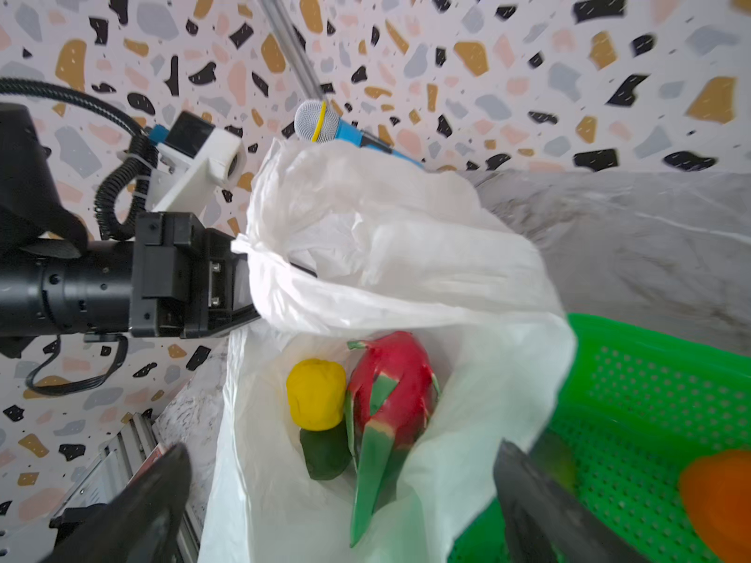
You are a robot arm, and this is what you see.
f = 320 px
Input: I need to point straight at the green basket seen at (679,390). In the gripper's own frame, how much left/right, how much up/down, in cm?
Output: Move 25.6 cm to the right and 9.0 cm down.
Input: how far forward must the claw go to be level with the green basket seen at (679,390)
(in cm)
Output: Around 11.3 cm forward.
